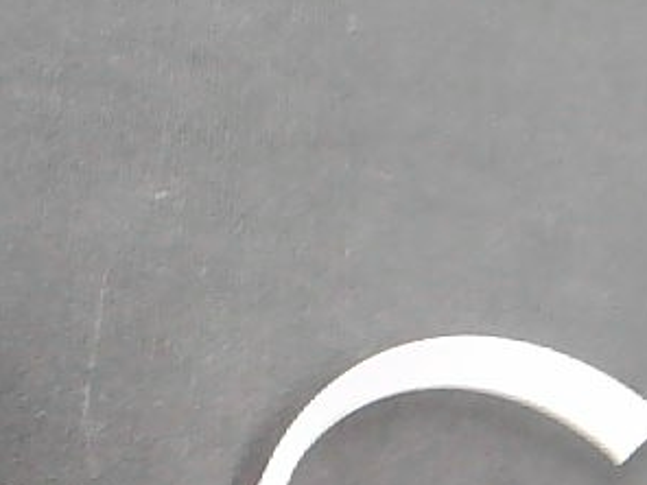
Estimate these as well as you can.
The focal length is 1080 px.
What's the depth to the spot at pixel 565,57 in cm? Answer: 49.6 centimeters
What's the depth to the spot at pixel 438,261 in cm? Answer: 41.9 centimeters
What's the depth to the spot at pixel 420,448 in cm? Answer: 37.5 centimeters
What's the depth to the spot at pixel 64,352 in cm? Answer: 36.3 centimeters
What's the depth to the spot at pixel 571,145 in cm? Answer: 46.7 centimeters
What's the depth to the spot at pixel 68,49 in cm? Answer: 43.5 centimeters
